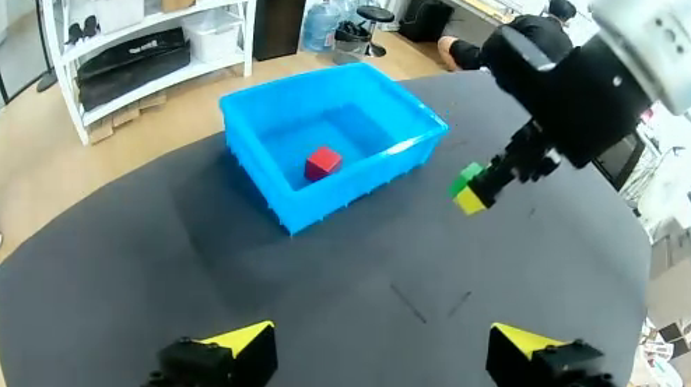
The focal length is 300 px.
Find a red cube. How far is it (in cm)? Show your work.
Location: (323, 162)
Edges: (306, 177), (334, 152)
Span in pixels = √((334 - 306)² + (177 - 152)²) = 38 px
True span ≈ 4.2 cm
Distance = focal length · true span / span in pixels = 300 · 4.2 / 38 = 33.2 cm
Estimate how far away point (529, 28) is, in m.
1.388
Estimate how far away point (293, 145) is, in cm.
34.8
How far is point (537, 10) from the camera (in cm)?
181.8
